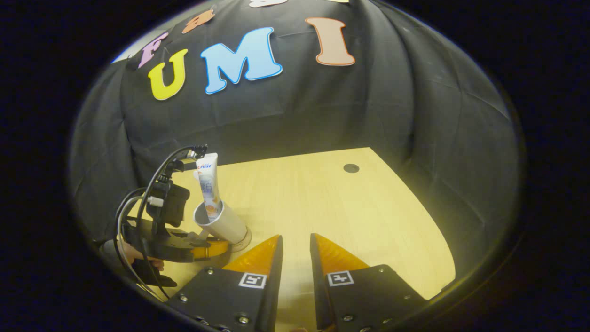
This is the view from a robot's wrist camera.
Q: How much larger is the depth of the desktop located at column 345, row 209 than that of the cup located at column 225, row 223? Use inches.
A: around 4.2 inches
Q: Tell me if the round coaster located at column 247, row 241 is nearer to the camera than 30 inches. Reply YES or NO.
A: YES
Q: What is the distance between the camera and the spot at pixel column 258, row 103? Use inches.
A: around 20.8 inches
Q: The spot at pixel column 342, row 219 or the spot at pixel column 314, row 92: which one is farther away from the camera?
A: the spot at pixel column 314, row 92
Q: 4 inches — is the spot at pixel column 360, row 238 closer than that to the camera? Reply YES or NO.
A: NO
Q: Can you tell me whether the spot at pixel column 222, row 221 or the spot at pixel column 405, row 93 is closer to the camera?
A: the spot at pixel column 222, row 221
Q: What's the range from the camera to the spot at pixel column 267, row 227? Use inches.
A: around 12.4 inches
